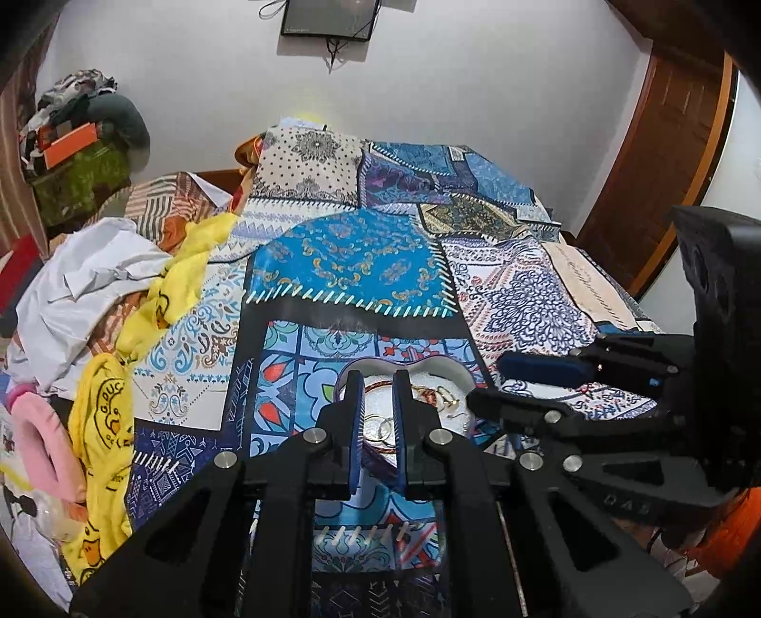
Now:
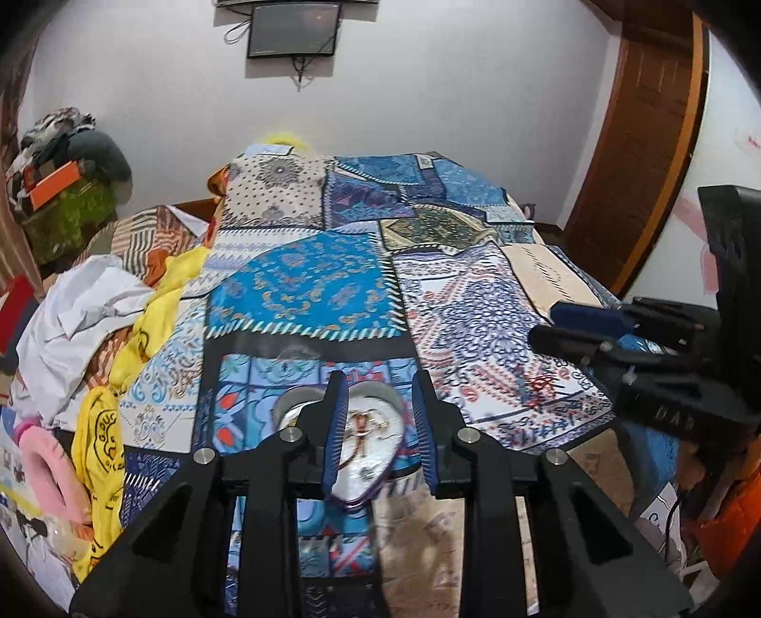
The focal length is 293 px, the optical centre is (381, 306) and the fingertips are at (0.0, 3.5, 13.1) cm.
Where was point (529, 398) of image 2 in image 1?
[581, 384]
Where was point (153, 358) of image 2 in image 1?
[179, 321]
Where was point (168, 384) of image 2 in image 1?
[196, 351]
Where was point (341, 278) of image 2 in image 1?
[391, 254]
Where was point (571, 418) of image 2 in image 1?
[617, 405]
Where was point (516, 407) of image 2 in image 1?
[571, 392]
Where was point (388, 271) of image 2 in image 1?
[437, 252]
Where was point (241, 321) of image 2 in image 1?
[289, 286]
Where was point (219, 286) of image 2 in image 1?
[259, 250]
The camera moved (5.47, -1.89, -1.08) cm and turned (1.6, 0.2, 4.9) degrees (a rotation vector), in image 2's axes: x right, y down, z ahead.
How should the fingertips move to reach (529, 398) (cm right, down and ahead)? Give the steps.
Same point in image 1: (581, 384)
Lens distortion: too large to triangulate
Depth ≈ 21.8 cm
Right of the camera ≈ 12.7 cm
Down from the camera ≈ 7.9 cm
From the fingertips = (right, down, depth) - fingertips = (12.7, 7.9, 21.8) - (0.0, 3.5, 13.1) = (12.7, 4.4, 8.7) cm
Between the fingers? no
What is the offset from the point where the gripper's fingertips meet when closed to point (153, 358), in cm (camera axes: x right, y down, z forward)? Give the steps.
Same point in image 1: (179, 321)
Lens distortion: too large to triangulate
Depth ≈ 24.0 cm
Right of the camera ≈ -24.5 cm
Down from the camera ≈ 5.5 cm
From the fingertips = (right, down, depth) - fingertips = (-24.5, 5.5, 24.0) - (0.0, 3.5, 13.1) = (-24.5, 2.0, 10.9) cm
Between the fingers? no
